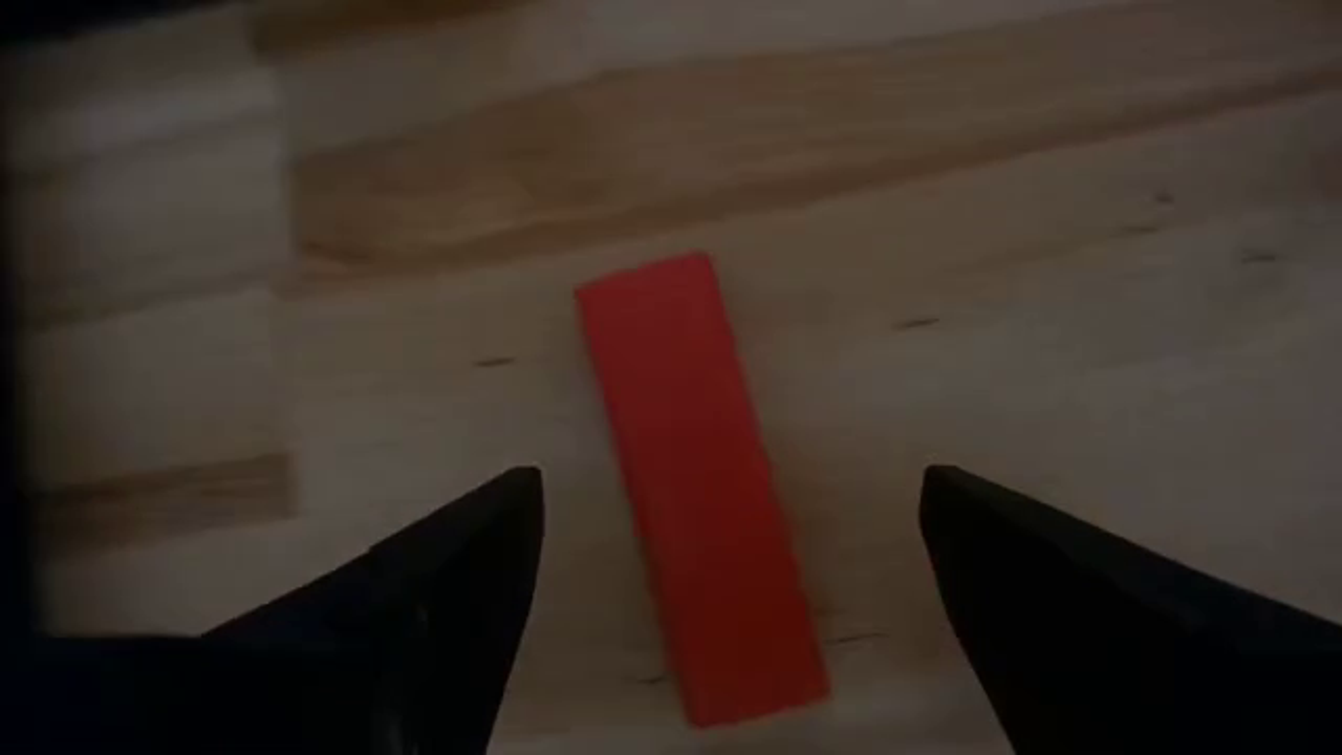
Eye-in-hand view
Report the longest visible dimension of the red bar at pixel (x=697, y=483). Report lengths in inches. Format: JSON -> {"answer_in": 3.3}
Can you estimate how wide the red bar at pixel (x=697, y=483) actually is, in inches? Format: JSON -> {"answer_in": 1.0}
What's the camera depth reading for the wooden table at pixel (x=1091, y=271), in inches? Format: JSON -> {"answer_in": 5.0}
